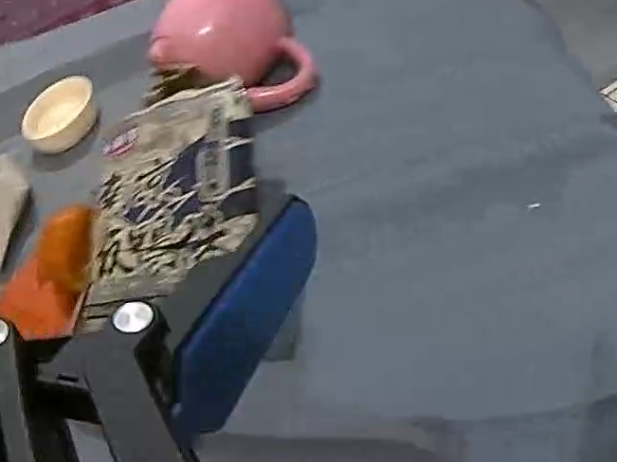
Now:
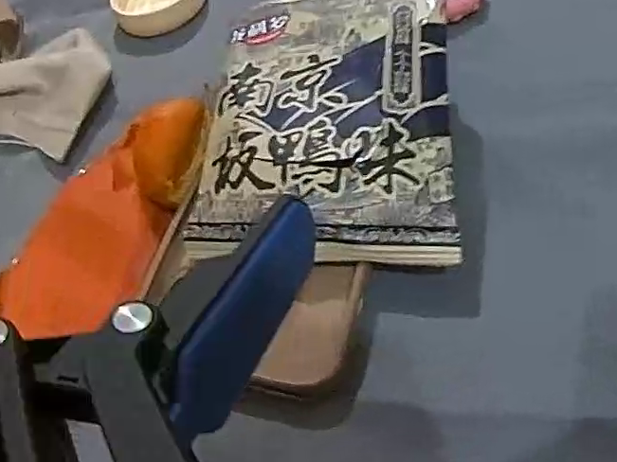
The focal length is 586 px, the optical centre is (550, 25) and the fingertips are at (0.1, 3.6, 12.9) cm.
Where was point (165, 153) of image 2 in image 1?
[64, 253]
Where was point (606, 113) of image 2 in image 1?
[415, 169]
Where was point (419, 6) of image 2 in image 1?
[228, 105]
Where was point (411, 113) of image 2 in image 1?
[222, 198]
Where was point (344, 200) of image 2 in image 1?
[181, 274]
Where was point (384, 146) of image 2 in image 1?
[206, 228]
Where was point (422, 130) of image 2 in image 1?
[233, 211]
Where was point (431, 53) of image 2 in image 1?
[236, 146]
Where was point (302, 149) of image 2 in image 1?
[150, 237]
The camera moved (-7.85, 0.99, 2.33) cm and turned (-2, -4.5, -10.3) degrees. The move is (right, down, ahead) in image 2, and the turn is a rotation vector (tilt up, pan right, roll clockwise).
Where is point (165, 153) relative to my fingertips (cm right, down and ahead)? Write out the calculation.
Match in image 1: (64, 253)
Lens distortion: too large to triangulate
Depth ≈ 17.4 cm
Right of the camera ≈ -13.9 cm
Down from the camera ≈ 4.6 cm
From the fingertips = (right, down, depth) − fingertips = (-13.9, 4.6, 17.4) − (0.1, 3.6, 12.9) = (-14.0, 1.0, 4.5) cm
Would closing now pinch that exact spot? no
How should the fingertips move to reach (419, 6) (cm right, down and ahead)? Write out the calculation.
Match in image 1: (228, 105)
Lens distortion: too large to triangulate
Depth ≈ 22.2 cm
Right of the camera ≈ -5.1 cm
Down from the camera ≈ -0.8 cm
From the fingertips = (right, down, depth) − fingertips = (-5.1, -0.8, 22.2) − (0.1, 3.6, 12.9) = (-5.2, -4.4, 9.3) cm
Would closing now pinch that exact spot? no
